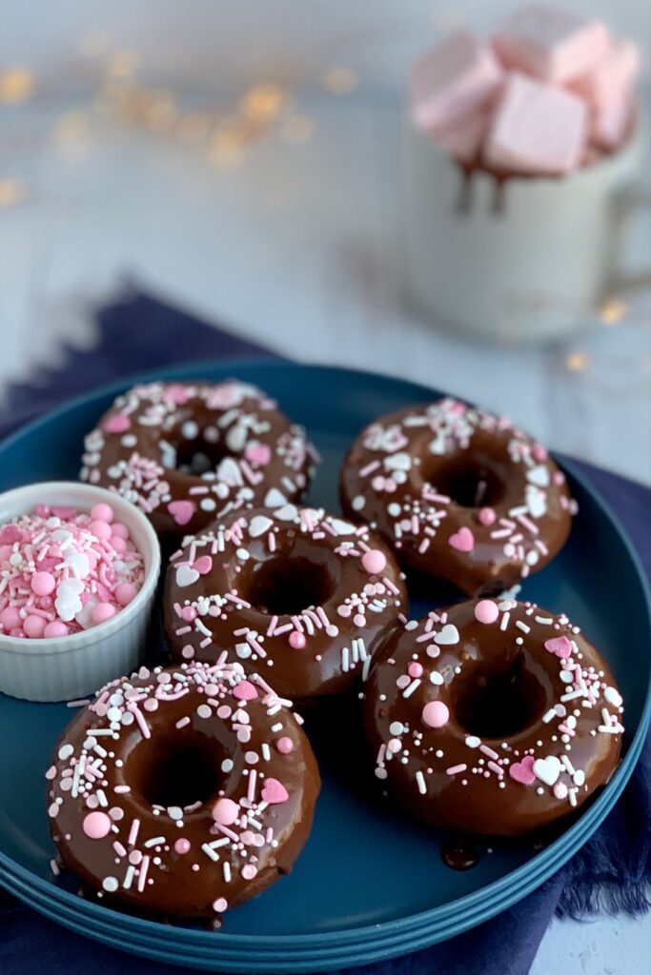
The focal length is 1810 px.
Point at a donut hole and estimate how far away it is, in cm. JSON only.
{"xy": [175, 769], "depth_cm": 51.6}
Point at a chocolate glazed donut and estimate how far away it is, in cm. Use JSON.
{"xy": [181, 790], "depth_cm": 52.2}
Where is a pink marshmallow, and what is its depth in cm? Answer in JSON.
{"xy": [552, 43], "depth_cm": 69.5}
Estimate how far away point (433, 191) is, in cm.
70.7
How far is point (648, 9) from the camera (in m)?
0.838
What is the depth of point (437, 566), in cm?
56.3
